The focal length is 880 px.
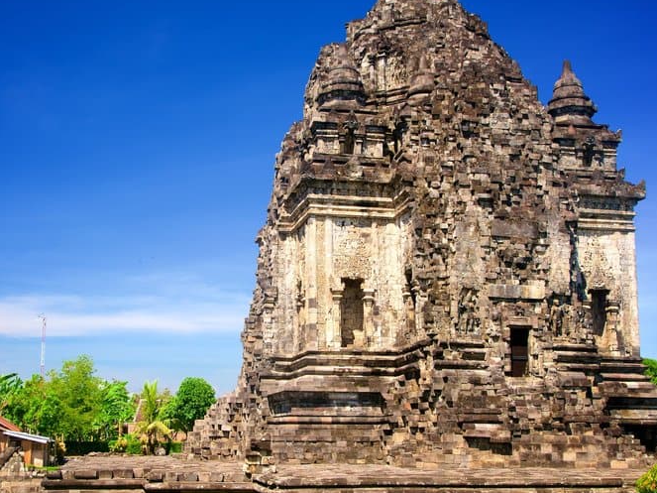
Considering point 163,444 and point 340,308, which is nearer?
point 340,308

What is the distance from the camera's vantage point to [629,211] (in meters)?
25.9

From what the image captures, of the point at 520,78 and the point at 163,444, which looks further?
the point at 163,444

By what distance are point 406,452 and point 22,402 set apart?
4454 centimetres

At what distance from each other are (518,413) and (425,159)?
657 cm

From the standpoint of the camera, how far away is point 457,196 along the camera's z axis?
21.0m

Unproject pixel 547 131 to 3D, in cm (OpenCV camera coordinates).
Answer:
(553, -291, 2247)

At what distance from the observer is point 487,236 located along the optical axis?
68.4ft

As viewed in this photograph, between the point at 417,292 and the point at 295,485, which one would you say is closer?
the point at 295,485

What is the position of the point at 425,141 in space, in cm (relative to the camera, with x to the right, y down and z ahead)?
(240, -260, 2186)

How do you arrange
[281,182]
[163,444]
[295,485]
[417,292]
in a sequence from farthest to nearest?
[163,444]
[281,182]
[417,292]
[295,485]

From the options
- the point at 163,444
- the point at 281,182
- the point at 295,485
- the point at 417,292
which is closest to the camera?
the point at 295,485

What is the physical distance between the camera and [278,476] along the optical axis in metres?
14.4

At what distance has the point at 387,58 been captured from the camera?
2521 centimetres

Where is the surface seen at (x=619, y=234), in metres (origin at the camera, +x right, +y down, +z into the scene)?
(8.42, -0.35, 25.84)

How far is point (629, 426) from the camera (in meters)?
21.7

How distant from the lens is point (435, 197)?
2112 cm

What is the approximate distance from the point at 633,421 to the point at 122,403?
49.2 metres

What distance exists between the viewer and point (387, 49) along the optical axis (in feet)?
82.7

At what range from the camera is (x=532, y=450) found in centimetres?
1766

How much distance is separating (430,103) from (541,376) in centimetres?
727

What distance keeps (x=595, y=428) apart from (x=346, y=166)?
8.60m

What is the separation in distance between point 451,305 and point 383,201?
3672mm
